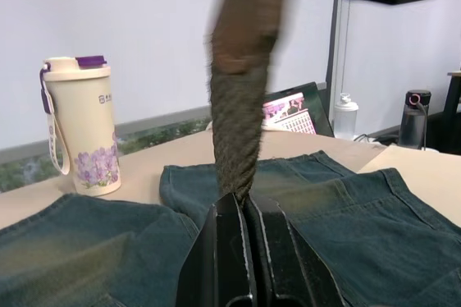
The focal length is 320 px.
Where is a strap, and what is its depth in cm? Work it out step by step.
Position in the image: (54, 130)
Endpoints: (41, 69), (63, 174)
Span in the image = √((63 − 41)² + (174 − 69)²) = 107 px
Actual span ≈ 13.6 cm
Depth = focal length × actual span ÷ span in the image = 320 × 13.6 ÷ 107 = 40.7 cm
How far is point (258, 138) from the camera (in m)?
0.084
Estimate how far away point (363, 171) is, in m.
0.498
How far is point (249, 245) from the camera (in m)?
0.069
